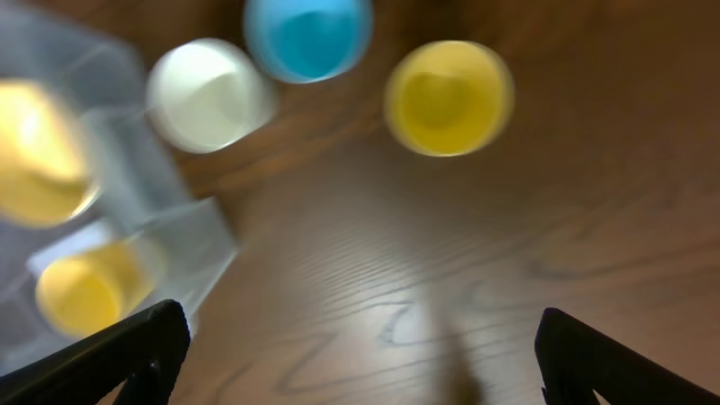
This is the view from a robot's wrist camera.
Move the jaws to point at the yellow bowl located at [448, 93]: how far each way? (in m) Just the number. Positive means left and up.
[-0.071, 0.028]
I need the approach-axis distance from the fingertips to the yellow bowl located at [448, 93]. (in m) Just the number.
0.229
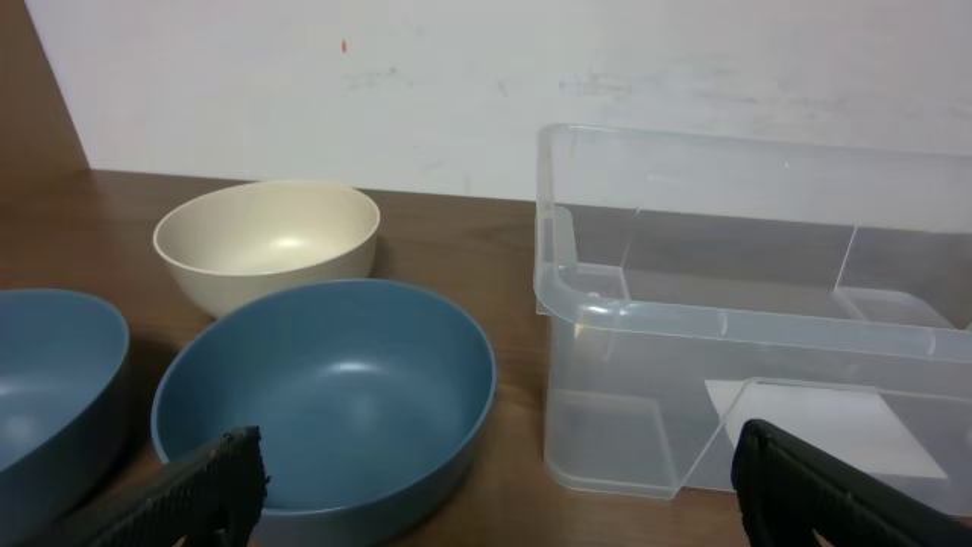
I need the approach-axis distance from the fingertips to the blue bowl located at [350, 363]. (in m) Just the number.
0.205
